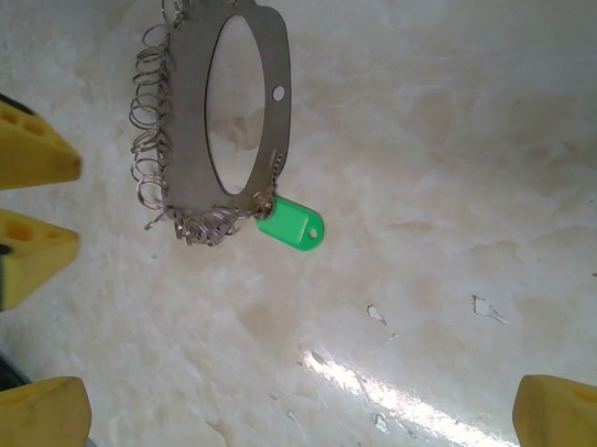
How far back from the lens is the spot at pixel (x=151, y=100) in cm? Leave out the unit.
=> 32.8
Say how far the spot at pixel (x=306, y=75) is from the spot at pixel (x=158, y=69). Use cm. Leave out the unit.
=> 13.7
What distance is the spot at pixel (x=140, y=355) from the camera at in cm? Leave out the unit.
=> 32.6
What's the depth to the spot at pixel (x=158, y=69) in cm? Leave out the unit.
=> 32.2
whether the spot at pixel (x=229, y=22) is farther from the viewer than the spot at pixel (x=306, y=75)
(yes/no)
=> Yes.
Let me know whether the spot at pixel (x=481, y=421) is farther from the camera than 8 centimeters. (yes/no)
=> Yes.
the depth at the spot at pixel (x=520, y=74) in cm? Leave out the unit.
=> 18.0
